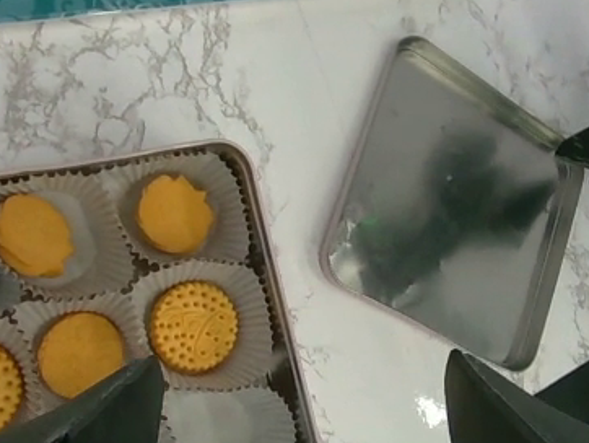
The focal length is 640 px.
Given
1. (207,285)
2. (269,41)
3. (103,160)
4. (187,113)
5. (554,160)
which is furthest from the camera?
(554,160)

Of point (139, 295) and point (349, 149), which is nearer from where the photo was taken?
point (139, 295)

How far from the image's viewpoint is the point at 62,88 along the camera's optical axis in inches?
13.69

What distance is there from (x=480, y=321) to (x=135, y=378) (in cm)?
36.2

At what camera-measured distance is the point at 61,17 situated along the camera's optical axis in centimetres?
35.2

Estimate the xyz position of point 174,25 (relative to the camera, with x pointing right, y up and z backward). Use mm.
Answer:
(-69, 112, -381)

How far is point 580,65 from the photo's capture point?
1.733 feet

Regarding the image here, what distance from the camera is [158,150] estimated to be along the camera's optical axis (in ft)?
0.999

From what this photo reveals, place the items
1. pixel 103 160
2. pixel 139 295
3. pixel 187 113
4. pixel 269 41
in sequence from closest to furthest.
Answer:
pixel 103 160 < pixel 139 295 < pixel 187 113 < pixel 269 41

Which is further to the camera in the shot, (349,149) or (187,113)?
(349,149)

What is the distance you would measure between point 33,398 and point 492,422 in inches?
9.92

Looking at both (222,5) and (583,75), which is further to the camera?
(583,75)

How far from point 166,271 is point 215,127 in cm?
10.1

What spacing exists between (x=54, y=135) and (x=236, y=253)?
0.113 m

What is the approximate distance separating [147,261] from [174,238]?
0.023 m

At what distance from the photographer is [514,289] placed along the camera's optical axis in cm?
46.3

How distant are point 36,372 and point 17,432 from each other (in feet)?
0.745

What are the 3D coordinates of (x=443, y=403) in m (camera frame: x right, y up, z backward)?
(0.101, -0.123, -0.421)

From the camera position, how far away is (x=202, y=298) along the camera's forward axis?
34.3 cm

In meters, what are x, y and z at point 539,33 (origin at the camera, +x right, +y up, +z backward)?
(0.193, 0.147, -0.513)

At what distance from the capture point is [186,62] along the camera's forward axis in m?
0.380

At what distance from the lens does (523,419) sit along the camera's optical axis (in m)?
0.097

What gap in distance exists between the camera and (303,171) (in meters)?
0.402
